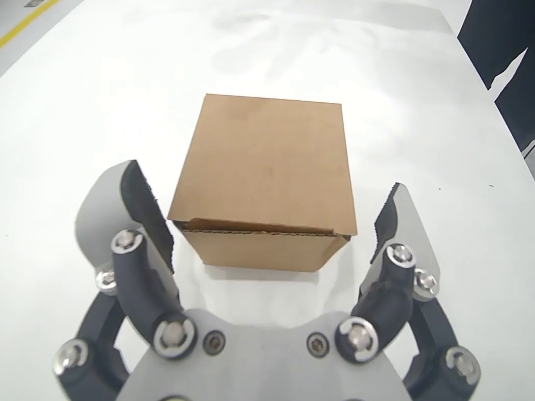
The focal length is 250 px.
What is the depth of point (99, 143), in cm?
22.8
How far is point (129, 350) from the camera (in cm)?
14.4
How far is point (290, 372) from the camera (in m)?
0.054
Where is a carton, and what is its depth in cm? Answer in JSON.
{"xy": [263, 186], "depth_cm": 11.5}
